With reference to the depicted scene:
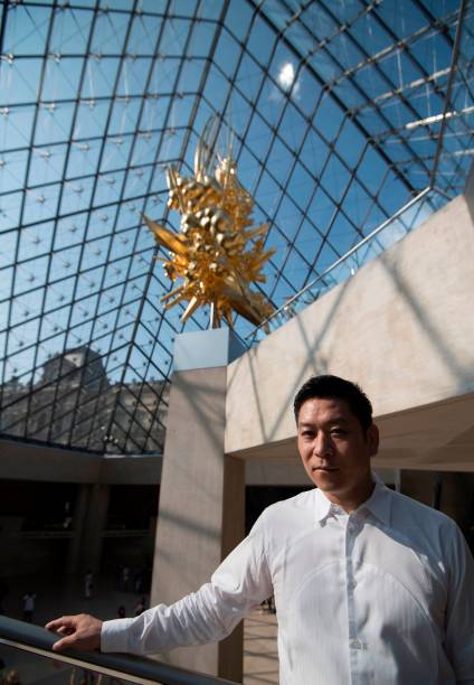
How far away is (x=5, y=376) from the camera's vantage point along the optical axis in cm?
2053

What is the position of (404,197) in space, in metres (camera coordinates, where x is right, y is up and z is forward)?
(7.72, 6.69, 20.03)

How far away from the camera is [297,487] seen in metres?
21.6

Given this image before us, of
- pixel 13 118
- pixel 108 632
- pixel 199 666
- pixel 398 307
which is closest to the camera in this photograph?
pixel 108 632

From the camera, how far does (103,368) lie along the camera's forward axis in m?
28.2

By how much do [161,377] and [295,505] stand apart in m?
29.0

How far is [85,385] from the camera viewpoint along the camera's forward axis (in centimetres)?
2684

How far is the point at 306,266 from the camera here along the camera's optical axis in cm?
2295

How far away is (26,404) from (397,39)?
76.0 ft

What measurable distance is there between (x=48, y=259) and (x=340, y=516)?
21315 mm

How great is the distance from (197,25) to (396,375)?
21455 mm

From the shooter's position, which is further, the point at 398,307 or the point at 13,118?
the point at 13,118

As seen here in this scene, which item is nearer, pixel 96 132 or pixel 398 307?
pixel 398 307

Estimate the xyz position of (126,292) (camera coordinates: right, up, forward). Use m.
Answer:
(-6.97, 3.15, 27.47)

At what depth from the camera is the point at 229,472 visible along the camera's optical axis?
249 inches

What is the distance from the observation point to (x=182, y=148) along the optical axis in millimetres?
24188

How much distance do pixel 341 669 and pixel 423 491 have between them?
13.8 metres

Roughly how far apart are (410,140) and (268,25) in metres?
8.25

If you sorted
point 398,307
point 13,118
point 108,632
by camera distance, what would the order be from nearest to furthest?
point 108,632 < point 398,307 < point 13,118

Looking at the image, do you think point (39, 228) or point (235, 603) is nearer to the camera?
point (235, 603)

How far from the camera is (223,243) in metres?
8.19

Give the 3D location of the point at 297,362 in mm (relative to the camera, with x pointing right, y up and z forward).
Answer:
(733, -235, 5215)

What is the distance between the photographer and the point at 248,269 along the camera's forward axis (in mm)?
8953
